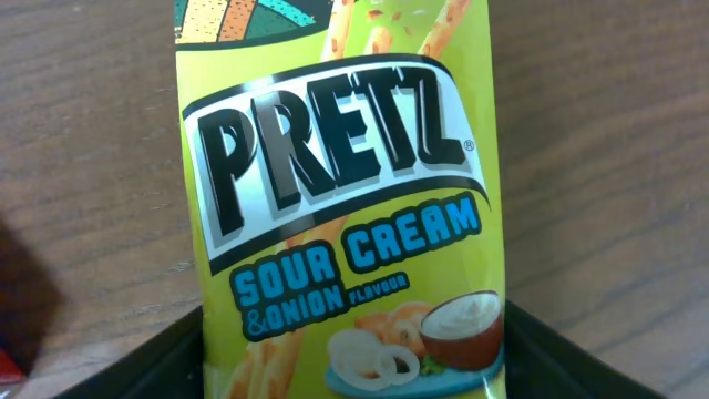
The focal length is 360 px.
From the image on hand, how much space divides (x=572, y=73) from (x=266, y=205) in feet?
0.33

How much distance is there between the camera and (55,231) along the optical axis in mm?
113

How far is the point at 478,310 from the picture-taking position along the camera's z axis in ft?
0.23

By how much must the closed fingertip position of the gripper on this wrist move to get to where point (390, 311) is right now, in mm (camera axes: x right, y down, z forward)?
(8, -13, -26)

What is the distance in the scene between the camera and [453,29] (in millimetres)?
75

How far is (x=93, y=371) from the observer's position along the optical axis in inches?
4.22

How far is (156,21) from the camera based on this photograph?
0.389 feet

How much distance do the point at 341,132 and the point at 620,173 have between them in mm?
90

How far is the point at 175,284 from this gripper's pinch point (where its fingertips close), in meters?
0.06

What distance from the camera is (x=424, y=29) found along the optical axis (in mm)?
74

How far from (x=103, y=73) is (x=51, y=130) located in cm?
2.5

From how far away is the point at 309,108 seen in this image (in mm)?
73

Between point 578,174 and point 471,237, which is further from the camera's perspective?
point 578,174

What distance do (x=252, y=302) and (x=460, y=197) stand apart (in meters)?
0.05

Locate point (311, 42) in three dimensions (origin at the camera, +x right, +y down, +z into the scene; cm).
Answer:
(-0.8, -3.2, 7.5)

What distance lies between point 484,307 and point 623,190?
0.07 meters

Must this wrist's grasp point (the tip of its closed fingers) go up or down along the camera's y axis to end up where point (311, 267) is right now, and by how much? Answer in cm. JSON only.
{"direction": "up", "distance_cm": 2.1}

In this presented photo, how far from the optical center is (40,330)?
0.358ft

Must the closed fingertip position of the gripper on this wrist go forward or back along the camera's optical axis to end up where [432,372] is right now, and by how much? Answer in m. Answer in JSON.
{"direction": "back", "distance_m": 0.026}

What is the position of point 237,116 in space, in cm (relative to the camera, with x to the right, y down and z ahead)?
(-2.4, -1.7, 7.4)

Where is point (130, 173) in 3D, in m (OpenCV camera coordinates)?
(-0.070, -0.008, 0.113)

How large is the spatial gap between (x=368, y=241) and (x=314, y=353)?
2.4 cm

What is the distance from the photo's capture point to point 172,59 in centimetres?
11.7

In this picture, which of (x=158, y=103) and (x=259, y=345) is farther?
(x=158, y=103)

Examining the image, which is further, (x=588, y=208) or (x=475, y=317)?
(x=588, y=208)
